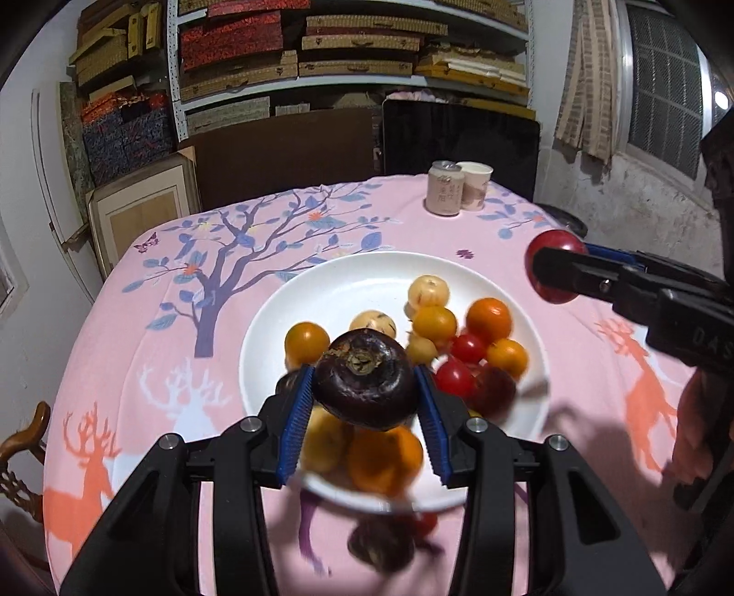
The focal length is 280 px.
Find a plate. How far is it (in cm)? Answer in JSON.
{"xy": [321, 284], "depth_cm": 29.1}
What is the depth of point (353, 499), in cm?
13.2
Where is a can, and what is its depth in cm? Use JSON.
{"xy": [444, 188], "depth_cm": 44.4}
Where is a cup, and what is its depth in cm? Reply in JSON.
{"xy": [475, 186], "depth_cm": 46.3}
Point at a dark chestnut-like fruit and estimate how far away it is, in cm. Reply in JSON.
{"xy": [367, 385], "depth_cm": 10.3}
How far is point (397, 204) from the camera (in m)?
0.508
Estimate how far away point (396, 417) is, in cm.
10.1
